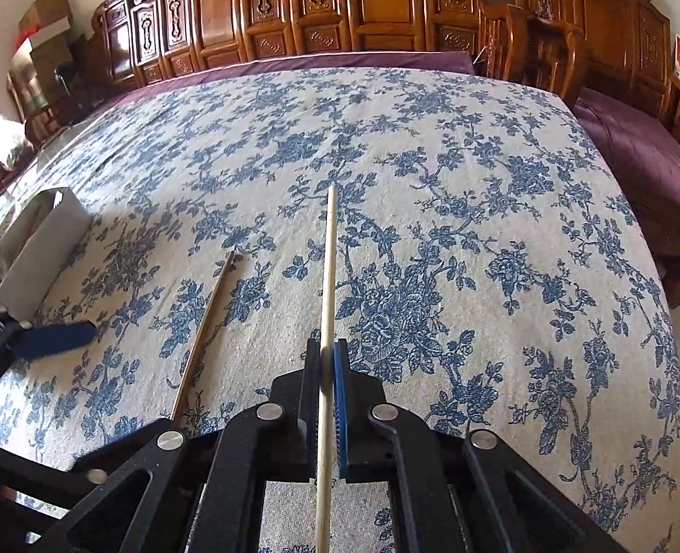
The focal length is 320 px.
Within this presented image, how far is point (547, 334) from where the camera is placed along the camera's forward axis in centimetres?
15.8

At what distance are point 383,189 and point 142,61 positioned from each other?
170.4cm

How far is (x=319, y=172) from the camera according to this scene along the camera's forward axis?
27.0cm

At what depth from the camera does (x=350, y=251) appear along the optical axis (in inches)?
8.35

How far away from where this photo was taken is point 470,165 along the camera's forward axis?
25.9cm

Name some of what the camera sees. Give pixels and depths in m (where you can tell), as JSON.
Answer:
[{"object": "purple underlay", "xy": [647, 151]}, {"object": "pale chopstick", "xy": [328, 311], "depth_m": 0.141}, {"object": "blue-flowered tablecloth", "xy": [431, 156], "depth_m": 0.271}]

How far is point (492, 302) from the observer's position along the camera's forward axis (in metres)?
0.18

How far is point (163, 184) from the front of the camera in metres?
0.30

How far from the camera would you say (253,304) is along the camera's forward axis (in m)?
0.19

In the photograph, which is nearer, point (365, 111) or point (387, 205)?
point (387, 205)

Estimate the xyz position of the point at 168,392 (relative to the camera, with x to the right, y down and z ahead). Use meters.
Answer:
(-0.102, 0.070, 0.161)

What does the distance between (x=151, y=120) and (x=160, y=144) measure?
0.16m

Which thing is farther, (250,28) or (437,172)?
(250,28)

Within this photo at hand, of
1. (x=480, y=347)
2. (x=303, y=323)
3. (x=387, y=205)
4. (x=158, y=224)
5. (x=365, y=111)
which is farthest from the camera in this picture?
(x=365, y=111)

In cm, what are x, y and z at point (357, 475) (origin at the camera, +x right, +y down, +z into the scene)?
(0.4, 4.6, 6.3)

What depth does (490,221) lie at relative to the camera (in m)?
0.22

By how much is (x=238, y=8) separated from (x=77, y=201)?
1.18 metres

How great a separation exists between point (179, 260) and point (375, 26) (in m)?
1.09
